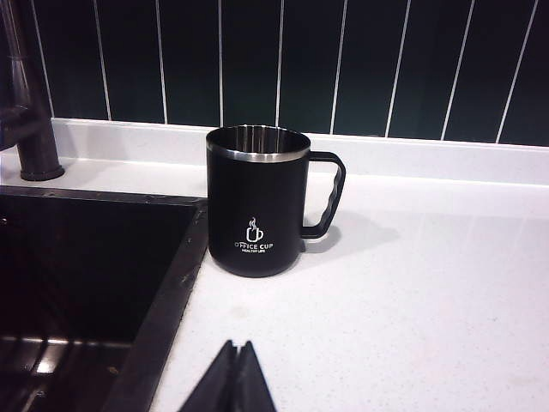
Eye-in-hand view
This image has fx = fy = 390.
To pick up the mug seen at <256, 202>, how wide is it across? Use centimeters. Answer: 11.2
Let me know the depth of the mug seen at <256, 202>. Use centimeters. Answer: 29.1
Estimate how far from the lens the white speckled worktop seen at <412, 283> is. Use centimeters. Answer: 33.3
